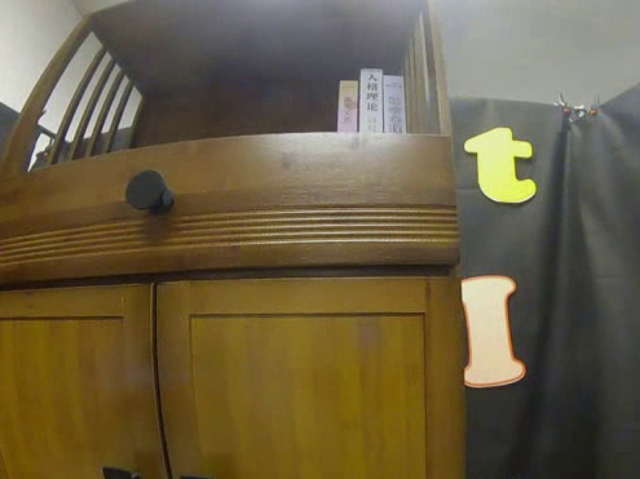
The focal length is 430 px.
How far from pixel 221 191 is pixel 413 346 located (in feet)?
0.772

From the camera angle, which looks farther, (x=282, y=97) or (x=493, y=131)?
(x=493, y=131)

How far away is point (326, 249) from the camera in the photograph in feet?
1.163

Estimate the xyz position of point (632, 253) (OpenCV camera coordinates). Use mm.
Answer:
(685, -1, 732)

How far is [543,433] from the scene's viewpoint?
710mm

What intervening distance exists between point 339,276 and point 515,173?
75.9 cm

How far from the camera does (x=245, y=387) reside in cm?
33.0

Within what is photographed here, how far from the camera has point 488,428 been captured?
719mm

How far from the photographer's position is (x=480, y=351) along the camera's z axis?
777 mm

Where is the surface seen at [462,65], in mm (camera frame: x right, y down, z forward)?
(372, -605, 1075)

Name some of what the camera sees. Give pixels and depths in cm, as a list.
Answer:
- brown wooden shoe cabinet (226, 368): 33.6 cm

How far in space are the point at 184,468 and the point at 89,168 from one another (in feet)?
1.182

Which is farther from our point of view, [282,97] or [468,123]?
[468,123]

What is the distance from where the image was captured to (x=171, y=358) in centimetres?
34.1

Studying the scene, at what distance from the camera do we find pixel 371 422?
31.7cm

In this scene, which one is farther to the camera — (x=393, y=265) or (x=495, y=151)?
(x=495, y=151)

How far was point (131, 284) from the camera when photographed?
366 mm

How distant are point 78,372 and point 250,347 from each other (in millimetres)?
192
